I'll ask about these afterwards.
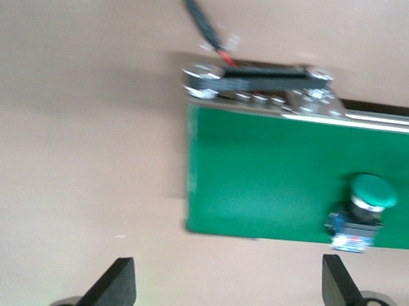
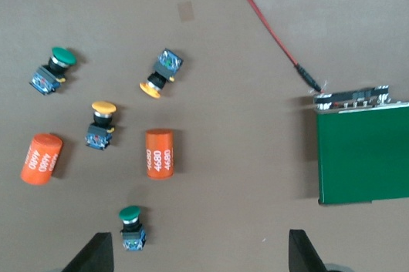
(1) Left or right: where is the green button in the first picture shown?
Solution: right
